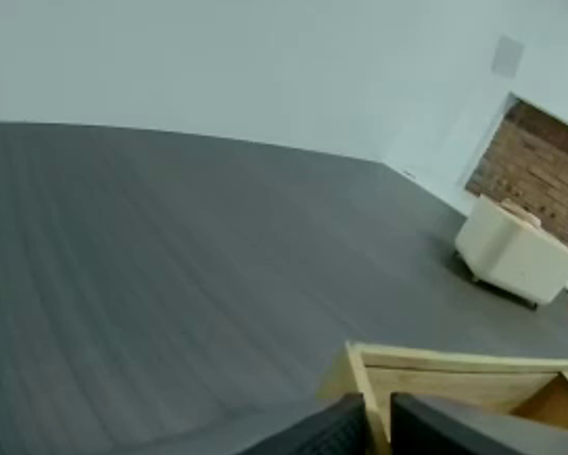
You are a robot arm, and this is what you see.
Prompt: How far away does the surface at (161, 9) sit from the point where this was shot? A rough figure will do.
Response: 427 mm.

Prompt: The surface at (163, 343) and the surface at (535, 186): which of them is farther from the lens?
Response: The surface at (535, 186).

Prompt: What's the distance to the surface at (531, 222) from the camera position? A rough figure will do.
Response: 489 mm.

